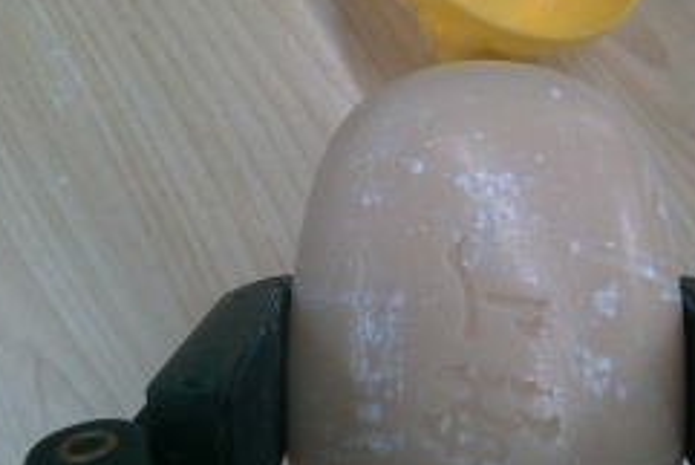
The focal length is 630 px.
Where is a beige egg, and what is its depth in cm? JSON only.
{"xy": [485, 333], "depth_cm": 7.0}
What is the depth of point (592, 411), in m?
0.07
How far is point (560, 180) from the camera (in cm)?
7.5
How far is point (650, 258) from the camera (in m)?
0.08
